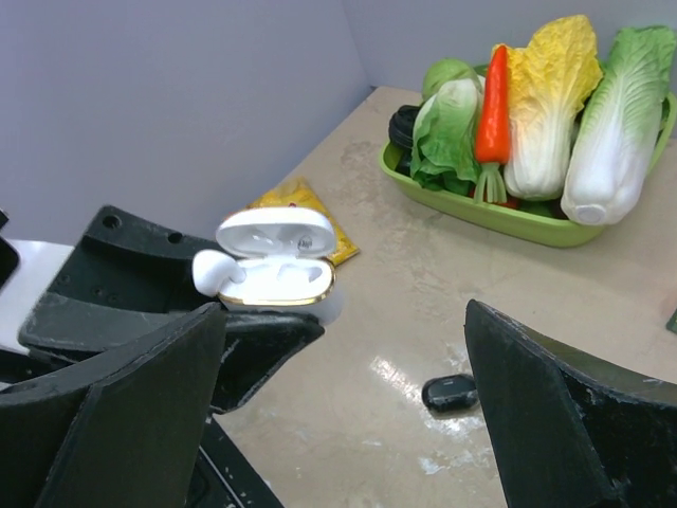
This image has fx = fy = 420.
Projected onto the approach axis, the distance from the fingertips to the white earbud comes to 0.023 m.
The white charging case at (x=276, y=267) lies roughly 0.042 m from the fingertips.
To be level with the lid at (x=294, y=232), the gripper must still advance 0.035 m.
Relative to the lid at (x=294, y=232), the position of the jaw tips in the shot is lower.
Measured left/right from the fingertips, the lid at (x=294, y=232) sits 0.020 m to the left.
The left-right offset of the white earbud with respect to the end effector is 0.052 m to the left.
